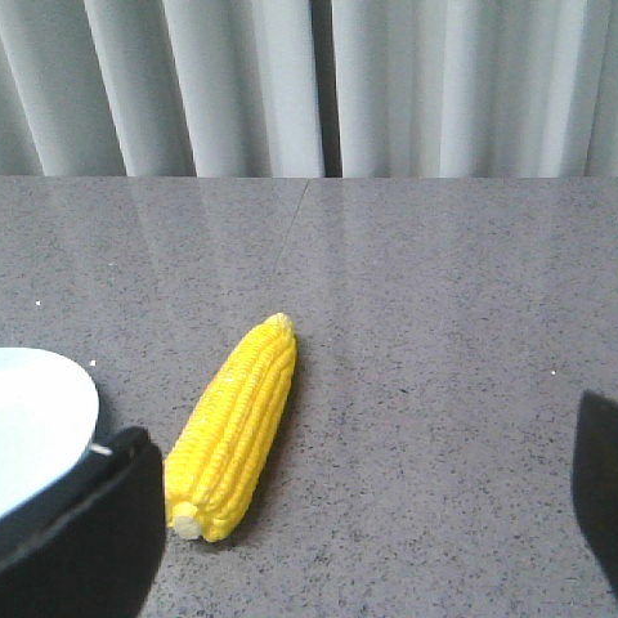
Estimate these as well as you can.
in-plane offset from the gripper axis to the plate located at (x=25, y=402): left: 235 mm, down: 152 mm
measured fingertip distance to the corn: 236 mm
